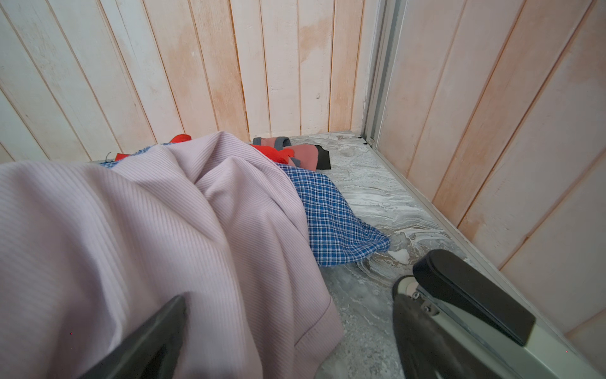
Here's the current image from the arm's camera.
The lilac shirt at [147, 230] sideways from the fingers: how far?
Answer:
Left: 5.7 cm
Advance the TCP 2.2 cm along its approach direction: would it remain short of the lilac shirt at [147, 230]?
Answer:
No
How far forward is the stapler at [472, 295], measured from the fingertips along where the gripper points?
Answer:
3.1 cm
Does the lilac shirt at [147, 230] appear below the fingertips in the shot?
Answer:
No
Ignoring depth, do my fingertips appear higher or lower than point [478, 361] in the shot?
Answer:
Higher
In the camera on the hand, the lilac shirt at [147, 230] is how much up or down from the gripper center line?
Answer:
Up: 3.3 cm
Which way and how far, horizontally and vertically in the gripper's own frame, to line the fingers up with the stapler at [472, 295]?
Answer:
Right: 12.2 cm, then down: 3.6 cm
